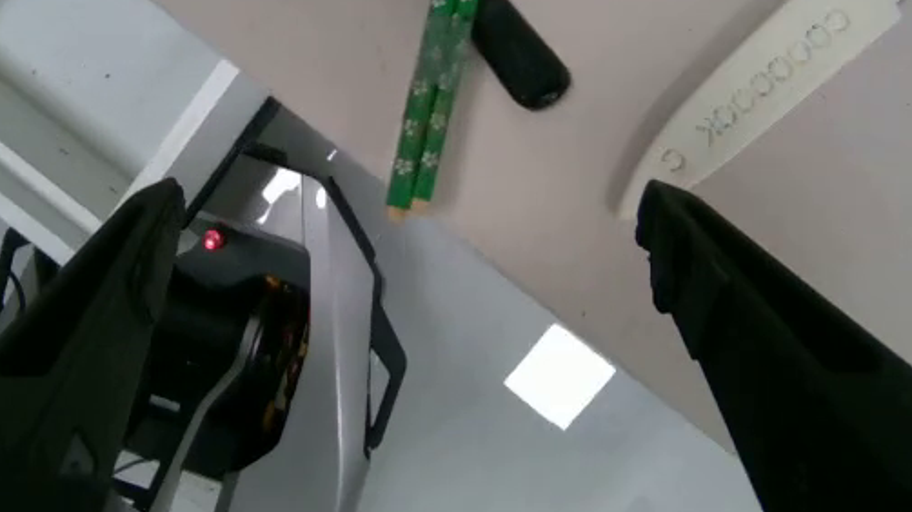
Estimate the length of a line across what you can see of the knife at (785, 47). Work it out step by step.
Actual span ≈ 2.5 cm
Edges: (764, 23), (818, 86)
Apparent span = √((818 - 764)² + (86 - 23)²) = 83 px
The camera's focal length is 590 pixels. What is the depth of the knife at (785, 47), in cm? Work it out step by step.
Distance from the camera = focal length · actual span / apparent span = 590 · 2.5 / 83 = 17.8 cm
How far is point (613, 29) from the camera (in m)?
0.190
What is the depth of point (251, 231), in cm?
76.7
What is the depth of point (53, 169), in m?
0.523
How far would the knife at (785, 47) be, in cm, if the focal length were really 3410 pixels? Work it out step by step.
Distance from the camera = focal length · actual span / apparent span = 3410 · 2.5 / 83 = 102.7 cm
